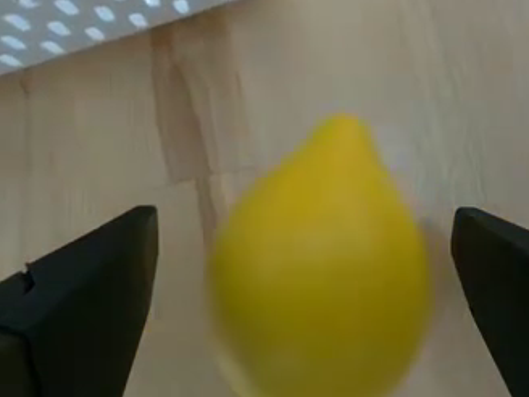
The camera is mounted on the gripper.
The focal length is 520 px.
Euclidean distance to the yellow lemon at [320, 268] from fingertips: 1 cm
